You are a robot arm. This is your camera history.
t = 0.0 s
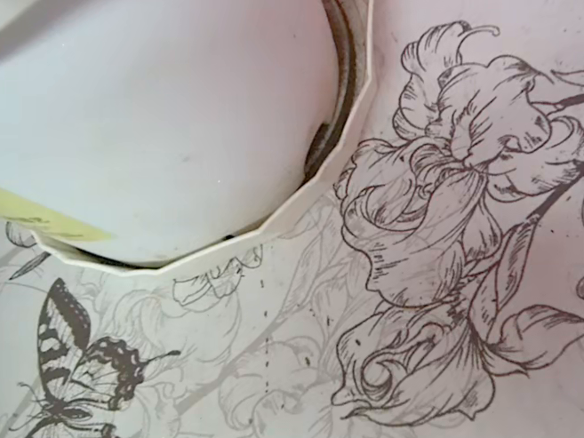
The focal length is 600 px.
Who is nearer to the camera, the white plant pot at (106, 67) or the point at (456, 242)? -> white plant pot at (106, 67)
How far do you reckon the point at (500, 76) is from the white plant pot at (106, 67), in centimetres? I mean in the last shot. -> 14.3
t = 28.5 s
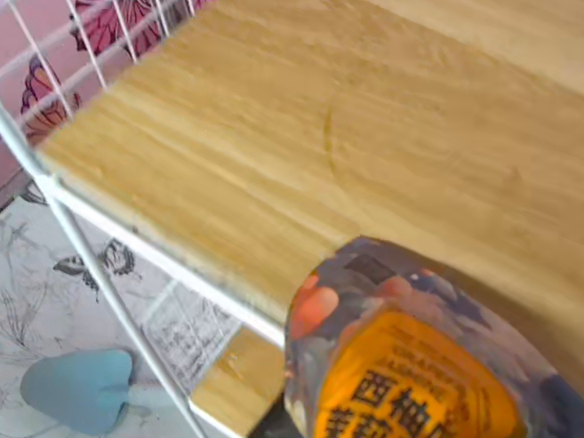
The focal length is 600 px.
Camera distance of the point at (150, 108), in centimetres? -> 17.0
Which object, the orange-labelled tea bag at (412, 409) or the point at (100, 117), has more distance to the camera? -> point at (100, 117)
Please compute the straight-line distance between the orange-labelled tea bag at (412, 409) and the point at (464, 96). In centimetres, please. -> 10.0
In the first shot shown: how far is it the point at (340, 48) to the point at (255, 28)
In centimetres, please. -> 8.2
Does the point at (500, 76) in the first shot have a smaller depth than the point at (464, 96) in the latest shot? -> no
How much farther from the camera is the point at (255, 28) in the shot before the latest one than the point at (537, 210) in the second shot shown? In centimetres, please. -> 2.4
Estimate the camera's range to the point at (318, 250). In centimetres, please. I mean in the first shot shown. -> 21.9
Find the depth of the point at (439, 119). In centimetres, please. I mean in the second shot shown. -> 15.8
